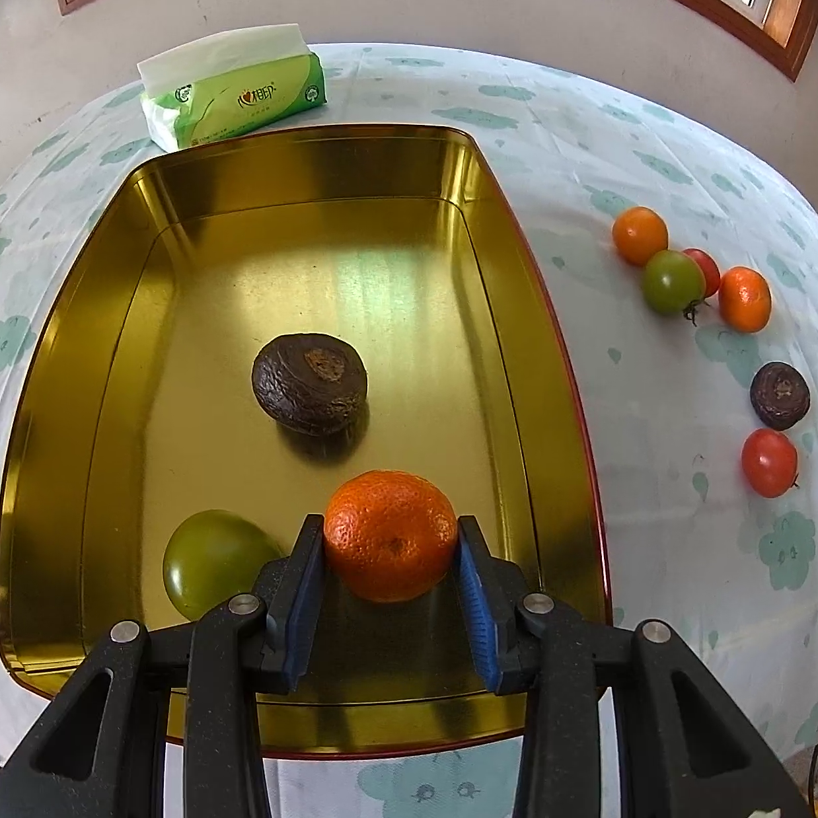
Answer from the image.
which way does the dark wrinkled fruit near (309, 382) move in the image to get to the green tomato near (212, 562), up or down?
down
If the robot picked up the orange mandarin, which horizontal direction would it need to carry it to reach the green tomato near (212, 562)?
left
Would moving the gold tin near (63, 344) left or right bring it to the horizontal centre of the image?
right
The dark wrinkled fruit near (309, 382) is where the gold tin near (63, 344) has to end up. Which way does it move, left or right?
right
